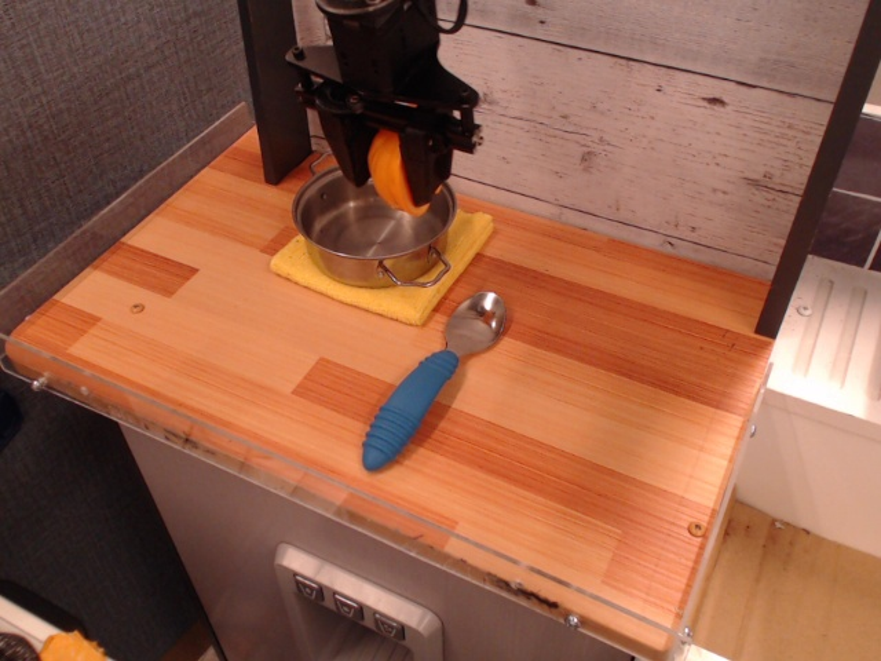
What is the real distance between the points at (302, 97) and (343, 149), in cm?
3.4
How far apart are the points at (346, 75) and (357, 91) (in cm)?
0.9
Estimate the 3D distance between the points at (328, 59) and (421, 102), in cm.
5.9
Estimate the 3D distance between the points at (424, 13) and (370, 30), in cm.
3.7
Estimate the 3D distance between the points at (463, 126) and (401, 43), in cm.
4.5
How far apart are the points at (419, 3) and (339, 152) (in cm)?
8.7
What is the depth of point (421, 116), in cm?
38.6
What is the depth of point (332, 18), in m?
0.348
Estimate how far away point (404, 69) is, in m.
0.380
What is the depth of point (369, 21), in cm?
35.0
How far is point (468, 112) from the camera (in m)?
0.375
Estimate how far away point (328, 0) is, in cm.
34.9
